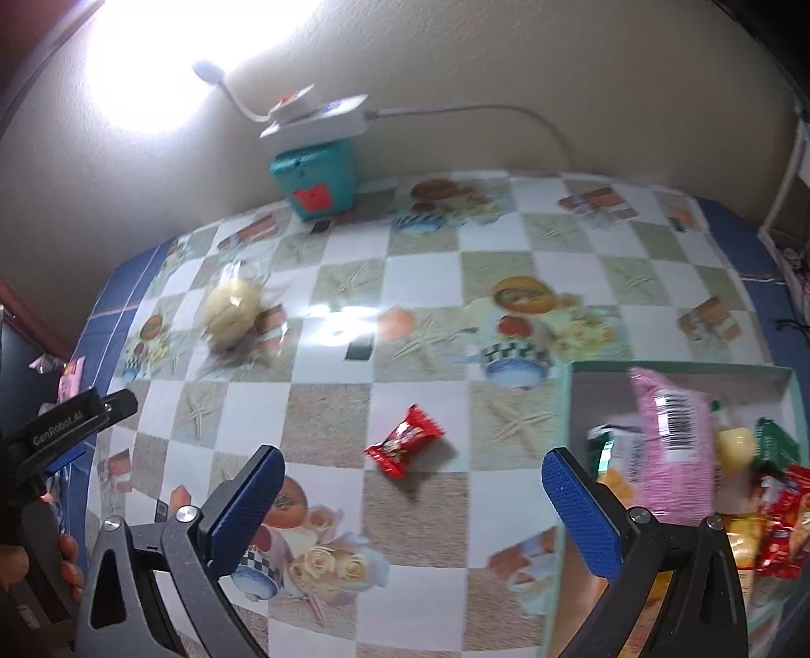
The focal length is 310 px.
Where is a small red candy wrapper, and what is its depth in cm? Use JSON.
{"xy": [404, 442], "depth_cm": 18.1}
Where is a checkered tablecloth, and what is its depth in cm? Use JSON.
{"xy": [329, 415], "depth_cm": 21.3}
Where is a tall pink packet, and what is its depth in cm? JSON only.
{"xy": [671, 446], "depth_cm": 10.9}
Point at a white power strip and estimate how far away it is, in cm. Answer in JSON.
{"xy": [317, 122], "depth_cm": 22.5}
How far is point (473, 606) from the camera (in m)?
0.140
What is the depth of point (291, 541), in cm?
17.3
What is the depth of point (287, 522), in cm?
18.0
